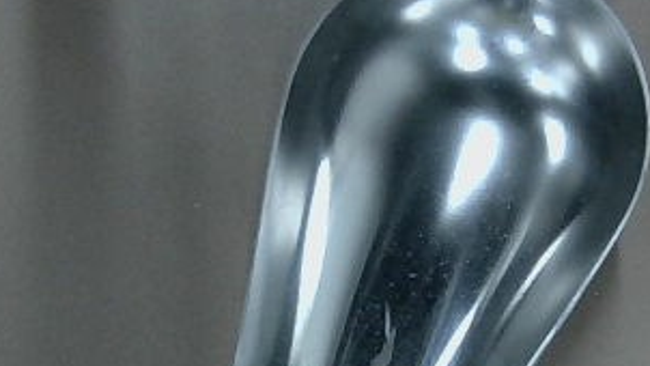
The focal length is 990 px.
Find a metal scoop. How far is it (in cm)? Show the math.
Position in the image: (437, 220)
Edge pixels: (292, 82), (639, 181)
Span in the image = √((639 - 292)² + (181 - 82)²) = 361 px
True span ≈ 9.7 cm
Distance = focal length · true span / span in the image = 990 · 9.7 / 361 = 26.6 cm
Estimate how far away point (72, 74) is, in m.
0.299
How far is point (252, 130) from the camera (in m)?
0.300
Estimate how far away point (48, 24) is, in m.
0.299
